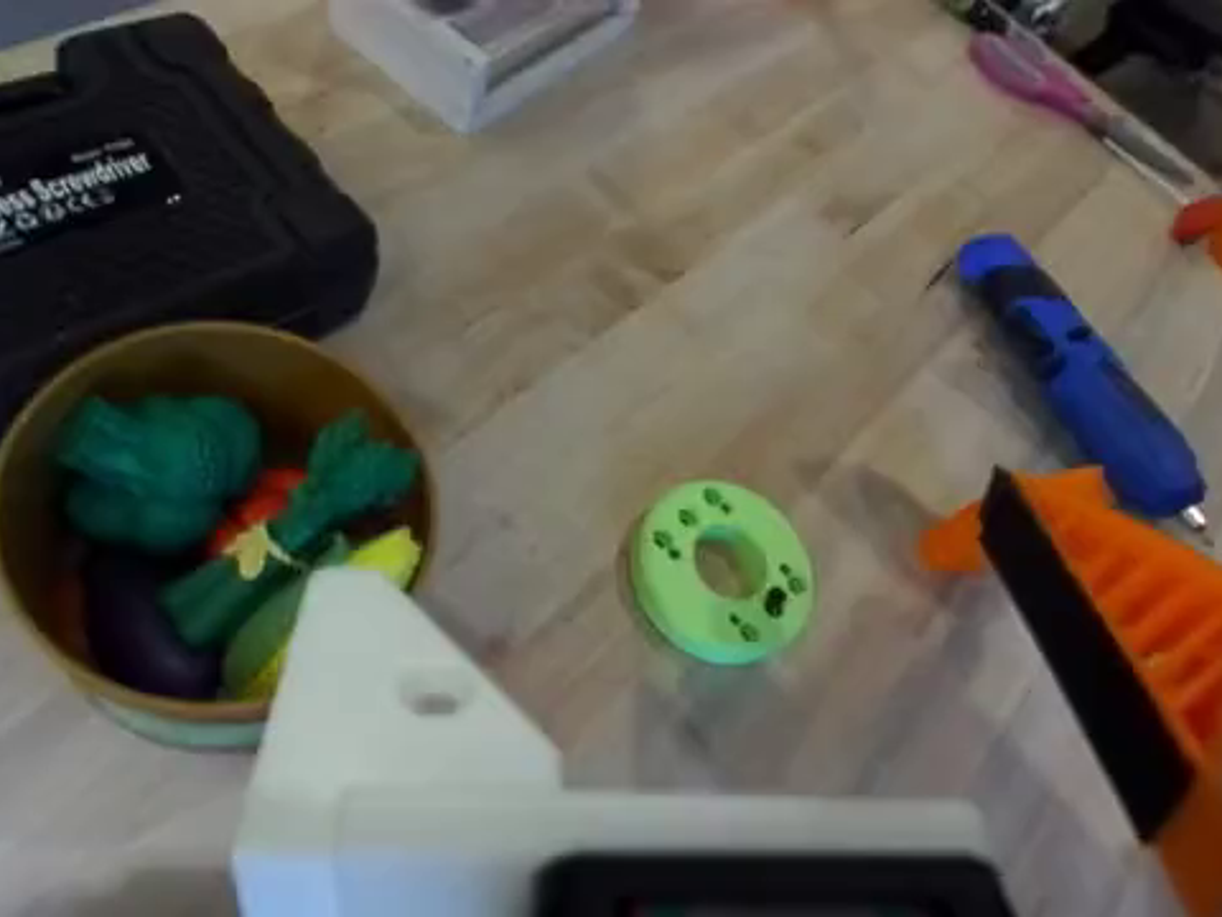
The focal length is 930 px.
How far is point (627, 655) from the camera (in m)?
0.42
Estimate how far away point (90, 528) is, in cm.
32.2
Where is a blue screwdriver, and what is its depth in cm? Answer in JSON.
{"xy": [1131, 441], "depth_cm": 53.0}
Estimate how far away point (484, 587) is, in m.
0.42
